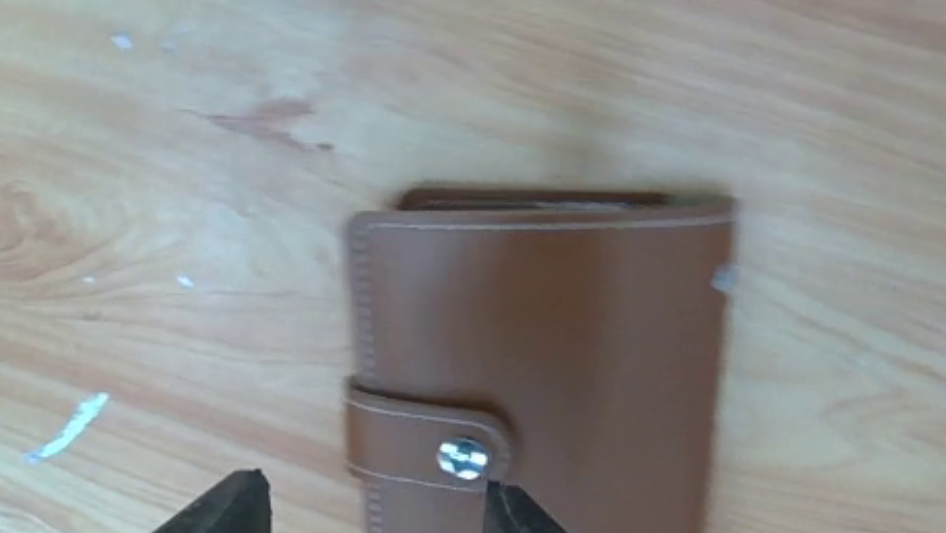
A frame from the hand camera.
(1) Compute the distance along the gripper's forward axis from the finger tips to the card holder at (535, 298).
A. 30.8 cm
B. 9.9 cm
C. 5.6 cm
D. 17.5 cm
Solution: C
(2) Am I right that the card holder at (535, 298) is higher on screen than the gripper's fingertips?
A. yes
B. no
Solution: A
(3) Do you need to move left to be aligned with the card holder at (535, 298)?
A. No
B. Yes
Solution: A
